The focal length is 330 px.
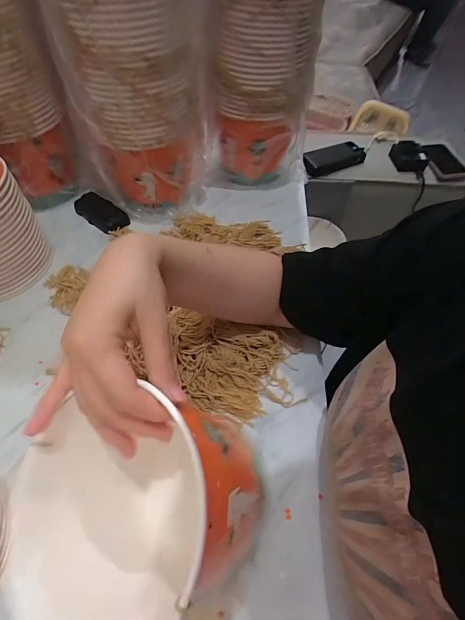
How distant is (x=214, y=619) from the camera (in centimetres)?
29.4

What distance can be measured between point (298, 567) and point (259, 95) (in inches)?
23.87

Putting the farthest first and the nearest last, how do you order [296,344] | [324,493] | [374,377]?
1. [296,344]
2. [324,493]
3. [374,377]

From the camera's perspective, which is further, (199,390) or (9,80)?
(9,80)

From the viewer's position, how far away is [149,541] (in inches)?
11.64

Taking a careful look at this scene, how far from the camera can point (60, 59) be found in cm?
41.6

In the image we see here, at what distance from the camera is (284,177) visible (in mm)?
656

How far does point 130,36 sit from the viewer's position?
387mm

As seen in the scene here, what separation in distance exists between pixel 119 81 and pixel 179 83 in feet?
0.281

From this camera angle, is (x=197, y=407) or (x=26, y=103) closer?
(x=197, y=407)

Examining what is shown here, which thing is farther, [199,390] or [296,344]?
[296,344]

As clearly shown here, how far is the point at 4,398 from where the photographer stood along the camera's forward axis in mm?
407

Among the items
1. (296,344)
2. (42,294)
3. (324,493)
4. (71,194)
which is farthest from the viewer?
(71,194)

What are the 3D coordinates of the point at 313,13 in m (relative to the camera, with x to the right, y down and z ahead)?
(0.111, -0.404, 0.456)

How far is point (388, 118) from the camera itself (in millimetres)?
1146

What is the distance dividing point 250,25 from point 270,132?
0.141 meters

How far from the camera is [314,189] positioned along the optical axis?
2.664 ft

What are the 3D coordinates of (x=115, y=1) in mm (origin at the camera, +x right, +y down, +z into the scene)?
(-127, -335, 363)

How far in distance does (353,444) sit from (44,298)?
1.492ft

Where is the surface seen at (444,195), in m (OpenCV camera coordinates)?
(0.512, -0.277, 0.805)

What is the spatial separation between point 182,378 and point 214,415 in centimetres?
5.8

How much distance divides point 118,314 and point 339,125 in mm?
1167

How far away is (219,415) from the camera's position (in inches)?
15.63
